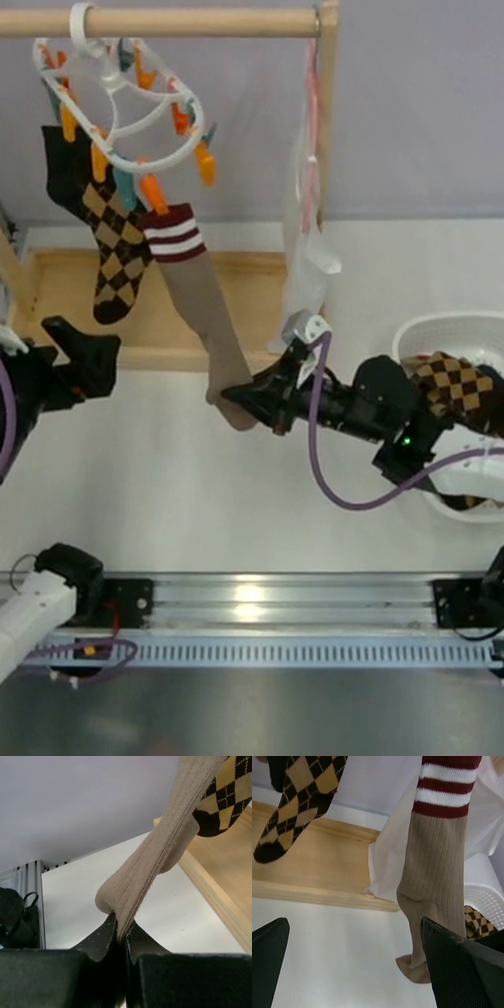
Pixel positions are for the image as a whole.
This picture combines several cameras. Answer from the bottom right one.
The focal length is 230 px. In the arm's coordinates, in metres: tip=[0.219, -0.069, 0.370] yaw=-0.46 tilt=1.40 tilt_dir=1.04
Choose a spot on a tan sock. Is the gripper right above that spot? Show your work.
Tan sock: pixel (433, 876)
Where the gripper would land: (286, 986)
Gap right in the image: about 0.113 m
Gap up in the image: about 0.086 m
Image right, in the arm's axes = (cos(yaw), sin(yaw)) = (cos(-0.46), sin(-0.46)) = (0.896, -0.444)
Image up, in the arm's axes = (-sin(yaw), cos(yaw)) = (0.444, 0.896)
Move = gap right * image right + gap up * image up = 0.113 * (0.896, -0.444) + 0.086 * (0.444, 0.896) = (0.139, 0.027) m
Target = tip + move = (0.219, -0.069) + (0.139, 0.027) = (0.358, -0.042) m
Length of the move = sqrt(0.139^2 + 0.027^2) = 0.142 m
Lined up (within 0.02 m)? 0.142 >= 0.02, so no
